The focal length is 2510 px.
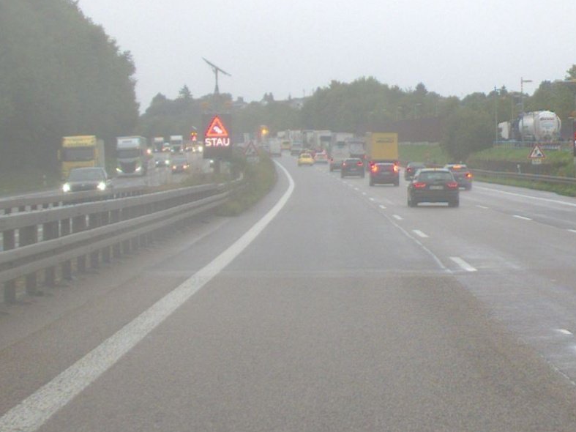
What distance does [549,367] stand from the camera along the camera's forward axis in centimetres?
1951

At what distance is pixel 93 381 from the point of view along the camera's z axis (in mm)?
18096

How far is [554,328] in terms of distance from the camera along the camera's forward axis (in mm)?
24128

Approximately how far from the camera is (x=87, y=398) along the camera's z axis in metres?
16.7

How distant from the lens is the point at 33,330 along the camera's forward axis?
2347 cm

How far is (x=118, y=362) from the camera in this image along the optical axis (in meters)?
19.8

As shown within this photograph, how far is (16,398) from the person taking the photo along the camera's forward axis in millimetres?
16630

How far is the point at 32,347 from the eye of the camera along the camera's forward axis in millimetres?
21408

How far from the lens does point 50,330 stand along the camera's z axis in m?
23.7
